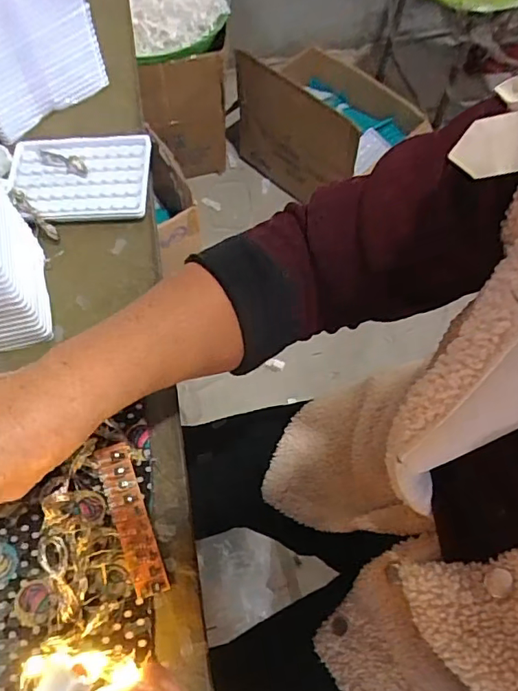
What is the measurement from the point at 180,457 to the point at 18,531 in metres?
0.12

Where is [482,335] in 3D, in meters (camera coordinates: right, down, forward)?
(0.102, -0.002, 0.245)

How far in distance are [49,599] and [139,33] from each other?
124.8 cm

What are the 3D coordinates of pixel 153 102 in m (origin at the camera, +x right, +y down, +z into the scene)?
(-0.242, -0.538, 1.277)

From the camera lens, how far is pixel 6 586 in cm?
32.2

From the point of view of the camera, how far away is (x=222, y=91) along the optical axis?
4.507ft

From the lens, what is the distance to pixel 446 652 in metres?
0.27

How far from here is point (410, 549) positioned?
1.266 ft

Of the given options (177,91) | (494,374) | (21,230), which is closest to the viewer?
(494,374)

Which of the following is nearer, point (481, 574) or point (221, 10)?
point (481, 574)

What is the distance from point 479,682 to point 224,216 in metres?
1.31

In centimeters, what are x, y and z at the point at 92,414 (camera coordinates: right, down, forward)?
(-9.4, 4.0, 28.8)

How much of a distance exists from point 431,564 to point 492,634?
46 millimetres

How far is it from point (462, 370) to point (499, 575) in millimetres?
124

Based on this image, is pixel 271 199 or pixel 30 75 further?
pixel 271 199

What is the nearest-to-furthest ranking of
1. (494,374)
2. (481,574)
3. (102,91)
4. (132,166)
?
1. (494,374)
2. (481,574)
3. (132,166)
4. (102,91)

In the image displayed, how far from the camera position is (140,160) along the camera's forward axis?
518mm

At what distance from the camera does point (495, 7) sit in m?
1.16

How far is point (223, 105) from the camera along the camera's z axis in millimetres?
1400

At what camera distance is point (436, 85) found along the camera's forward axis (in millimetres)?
1678

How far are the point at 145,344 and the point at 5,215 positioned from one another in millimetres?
193

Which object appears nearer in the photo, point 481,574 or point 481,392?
point 481,392

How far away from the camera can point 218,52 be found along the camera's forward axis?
1.28 metres
